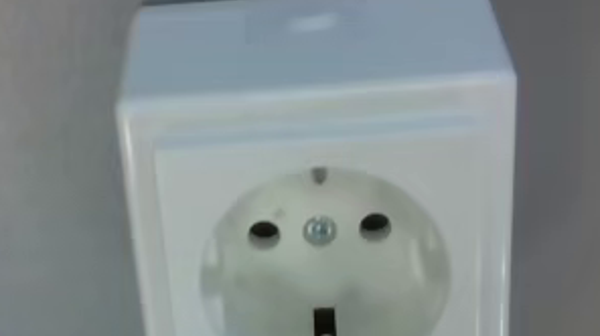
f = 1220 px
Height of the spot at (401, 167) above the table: 0.05 metres
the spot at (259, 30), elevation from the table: 0.02 metres
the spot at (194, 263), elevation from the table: 0.05 metres
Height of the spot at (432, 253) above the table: 0.05 metres
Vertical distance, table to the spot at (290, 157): 0.05 metres
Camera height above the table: 0.22 metres
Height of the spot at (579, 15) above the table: 0.00 metres
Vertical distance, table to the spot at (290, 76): 0.04 metres
